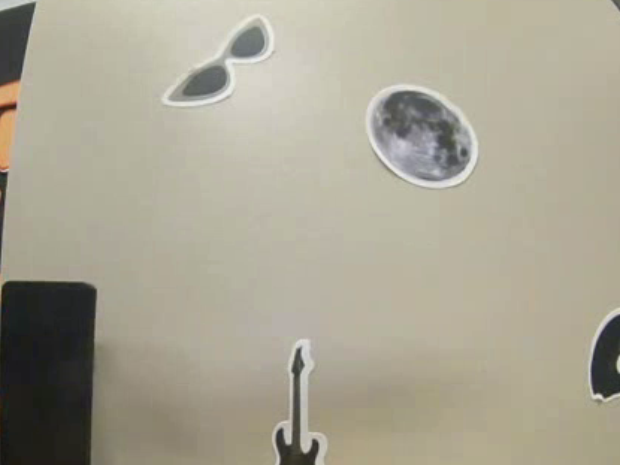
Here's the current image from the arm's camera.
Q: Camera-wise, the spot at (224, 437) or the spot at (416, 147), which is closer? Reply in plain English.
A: The spot at (224, 437) is closer.
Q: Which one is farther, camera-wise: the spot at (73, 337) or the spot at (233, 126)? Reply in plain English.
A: Probably the spot at (233, 126).
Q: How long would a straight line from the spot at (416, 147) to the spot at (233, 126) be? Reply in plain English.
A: Best guess: 2.7 inches.
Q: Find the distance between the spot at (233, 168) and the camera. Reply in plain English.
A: It's roughly 6.6 inches from the lens.
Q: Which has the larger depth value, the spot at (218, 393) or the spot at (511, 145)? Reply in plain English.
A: I think the spot at (511, 145).
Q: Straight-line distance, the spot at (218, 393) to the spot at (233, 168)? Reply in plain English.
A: Somewhere around 3.5 inches.
